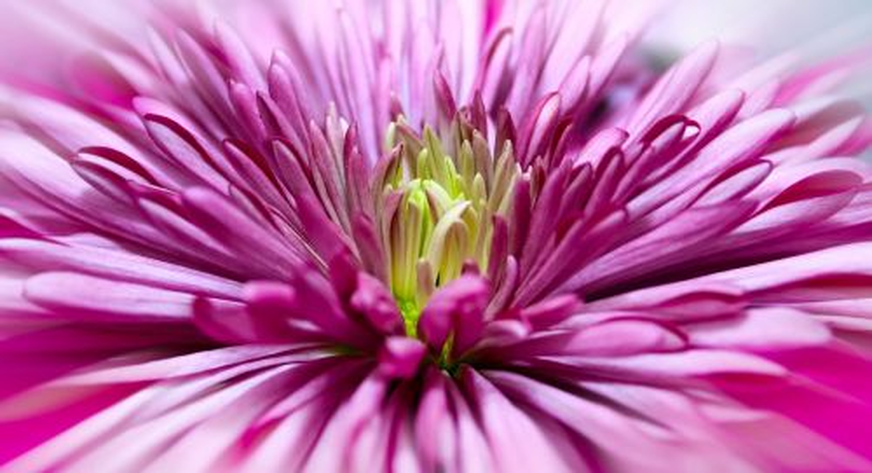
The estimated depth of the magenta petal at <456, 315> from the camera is 13.2 cm.
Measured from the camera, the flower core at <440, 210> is 15.3 cm away.
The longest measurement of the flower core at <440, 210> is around 2.0 cm.
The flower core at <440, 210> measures 1.1 cm across.
